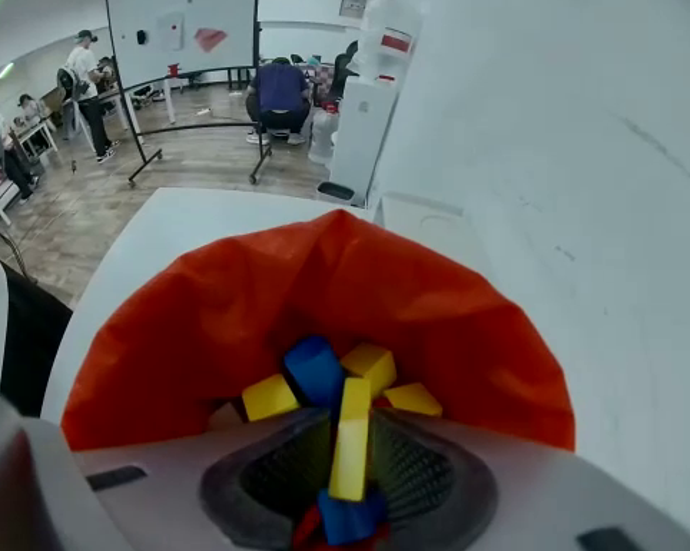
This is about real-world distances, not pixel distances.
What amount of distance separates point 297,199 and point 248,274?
1.106 feet

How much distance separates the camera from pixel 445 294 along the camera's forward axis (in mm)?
73

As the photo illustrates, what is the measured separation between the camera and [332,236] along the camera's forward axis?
3.18 inches

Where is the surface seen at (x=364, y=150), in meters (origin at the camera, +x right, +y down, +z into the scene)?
(0.118, -0.790, 1.284)

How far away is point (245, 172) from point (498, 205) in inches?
77.26

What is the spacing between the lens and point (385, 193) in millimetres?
308

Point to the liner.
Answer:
(321, 282)

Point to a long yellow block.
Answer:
[352,440]

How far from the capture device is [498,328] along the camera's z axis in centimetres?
6.4

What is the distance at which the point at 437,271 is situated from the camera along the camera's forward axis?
7.4 centimetres

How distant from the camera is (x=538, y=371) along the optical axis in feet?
0.18

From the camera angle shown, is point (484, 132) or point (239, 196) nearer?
point (484, 132)

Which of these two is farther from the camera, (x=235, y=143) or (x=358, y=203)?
(x=235, y=143)

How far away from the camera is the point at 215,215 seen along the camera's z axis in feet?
1.10

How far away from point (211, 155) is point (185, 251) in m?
2.20

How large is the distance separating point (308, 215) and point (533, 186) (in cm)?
32.1

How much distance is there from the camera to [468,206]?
31.8 centimetres

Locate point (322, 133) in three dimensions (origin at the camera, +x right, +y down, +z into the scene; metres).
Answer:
(-0.192, -1.229, 1.718)

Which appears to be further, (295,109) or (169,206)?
(295,109)
